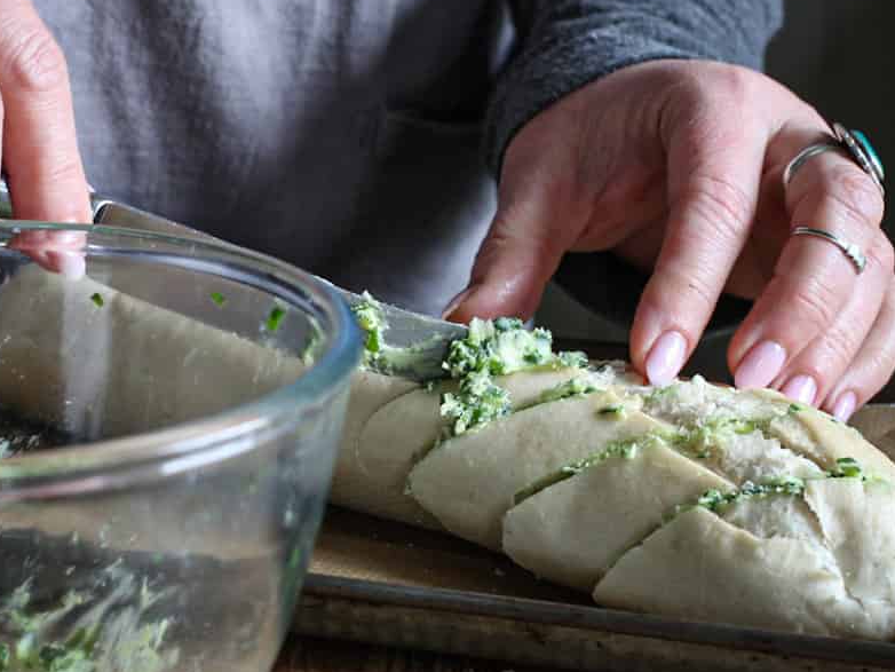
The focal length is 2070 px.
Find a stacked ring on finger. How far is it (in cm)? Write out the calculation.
Location: (845, 147)
Endpoints: (798, 153), (878, 155)
Apparent span = √((878 - 798)² + (155 - 153)²) = 80 px
Actual span ≈ 2.3 cm
Distance = focal length · actual span / apparent span = 2070 · 2.3 / 80 = 59.5 cm
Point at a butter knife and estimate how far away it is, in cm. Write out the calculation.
Location: (395, 318)
Endpoints: (1, 186), (446, 348)
Apparent span = √((446 - 1)² + (348 - 186)²) = 474 px
Actual span ≈ 13.0 cm
Distance = focal length · actual span / apparent span = 2070 · 13.0 / 474 = 56.8 cm
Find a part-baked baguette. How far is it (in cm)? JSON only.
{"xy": [544, 464], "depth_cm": 52.7}
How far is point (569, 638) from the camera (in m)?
0.47
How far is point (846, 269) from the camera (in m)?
0.57
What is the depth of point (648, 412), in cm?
54.0
